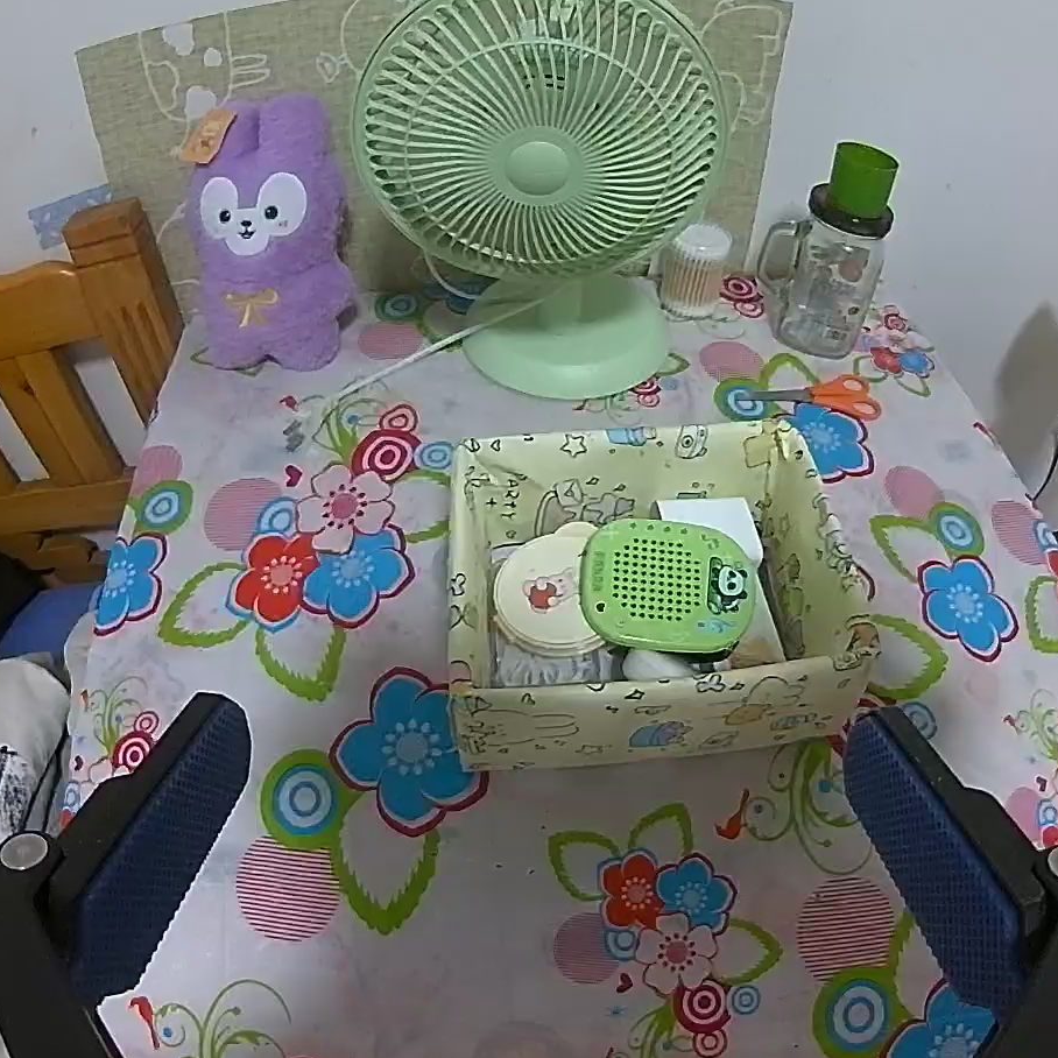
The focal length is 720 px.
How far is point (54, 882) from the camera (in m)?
0.06
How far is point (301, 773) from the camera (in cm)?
35.7
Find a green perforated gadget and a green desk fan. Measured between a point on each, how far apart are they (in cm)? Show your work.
Green perforated gadget: pixel (661, 584), depth ~ 36.8 cm
Green desk fan: pixel (537, 115), depth ~ 34.0 cm
Offset in the image plane ~ 25.5 cm
Depth offset = 36.8 - 34.0 = 2.8 cm
Total distance = sqrt(offset in the image plane**2 + depth offset**2) = sqrt(25.5**2 + 2.8**2) = 25.7 cm
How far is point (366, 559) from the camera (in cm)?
45.1
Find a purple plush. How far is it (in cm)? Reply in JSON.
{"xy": [266, 205], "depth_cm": 48.6}
